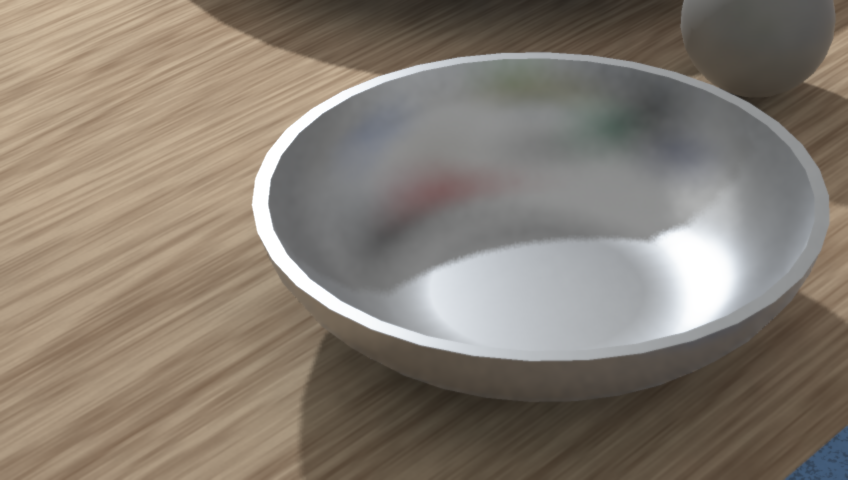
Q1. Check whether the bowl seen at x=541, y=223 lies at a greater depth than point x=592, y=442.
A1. yes

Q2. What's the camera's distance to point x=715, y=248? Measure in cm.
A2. About 40.7cm.

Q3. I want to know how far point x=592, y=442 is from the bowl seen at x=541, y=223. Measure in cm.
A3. Somewhere around 7.3cm.

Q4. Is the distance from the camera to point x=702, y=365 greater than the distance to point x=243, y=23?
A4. no

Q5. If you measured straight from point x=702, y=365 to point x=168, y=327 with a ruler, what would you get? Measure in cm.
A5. About 11.7cm, straight-line.

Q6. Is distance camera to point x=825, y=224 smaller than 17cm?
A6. no

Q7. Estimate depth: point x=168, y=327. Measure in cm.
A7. Around 39.9cm.

